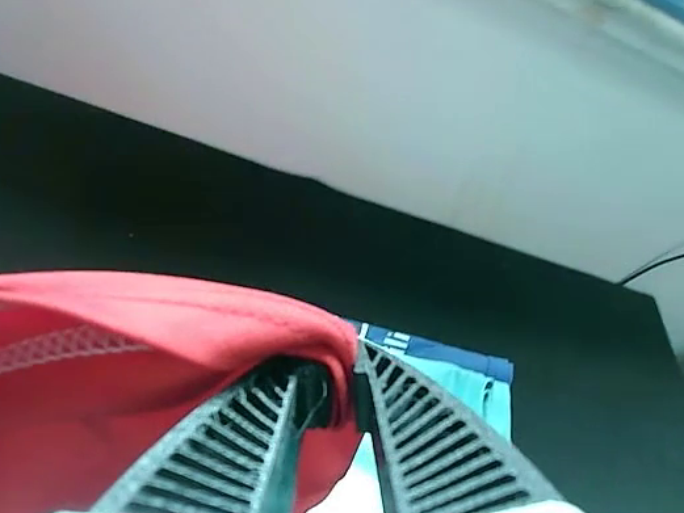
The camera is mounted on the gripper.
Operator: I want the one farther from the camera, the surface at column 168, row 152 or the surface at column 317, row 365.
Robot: The surface at column 168, row 152.
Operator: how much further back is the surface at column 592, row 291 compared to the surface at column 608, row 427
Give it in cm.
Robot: 10.1 centimetres.
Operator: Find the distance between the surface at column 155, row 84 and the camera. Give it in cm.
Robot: 50.0 centimetres.
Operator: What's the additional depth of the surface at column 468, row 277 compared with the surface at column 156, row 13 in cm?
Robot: 10.1 centimetres.
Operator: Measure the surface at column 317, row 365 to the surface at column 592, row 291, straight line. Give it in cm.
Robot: 55.1 centimetres.
